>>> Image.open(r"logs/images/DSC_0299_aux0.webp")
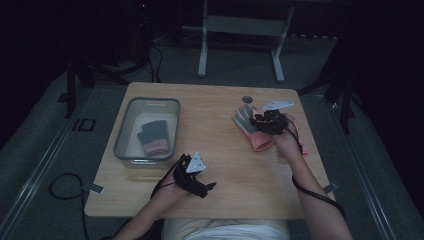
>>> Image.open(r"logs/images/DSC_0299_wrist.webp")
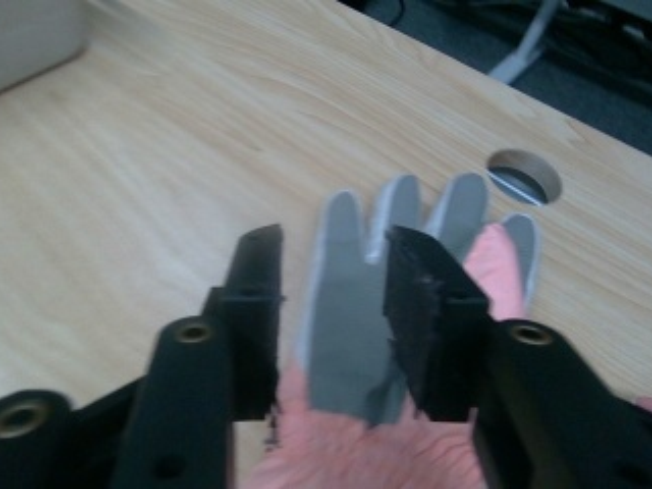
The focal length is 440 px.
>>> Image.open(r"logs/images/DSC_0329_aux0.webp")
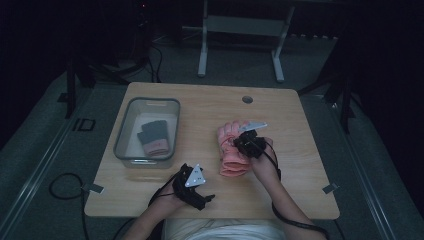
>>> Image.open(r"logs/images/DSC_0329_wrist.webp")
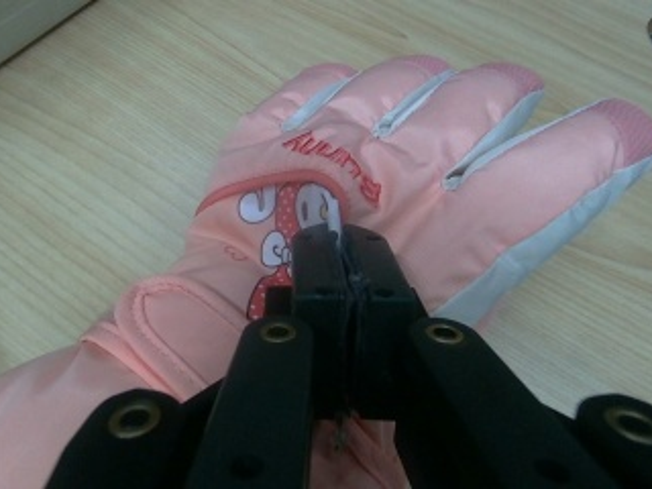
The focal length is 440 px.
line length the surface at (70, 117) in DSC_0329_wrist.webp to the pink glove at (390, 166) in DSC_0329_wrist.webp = 17cm
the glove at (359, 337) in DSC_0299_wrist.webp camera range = 18cm
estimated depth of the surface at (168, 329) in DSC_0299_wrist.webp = 7cm
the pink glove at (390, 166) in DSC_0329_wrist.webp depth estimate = 14cm
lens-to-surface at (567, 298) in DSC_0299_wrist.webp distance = 25cm
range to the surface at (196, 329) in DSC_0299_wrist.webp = 7cm
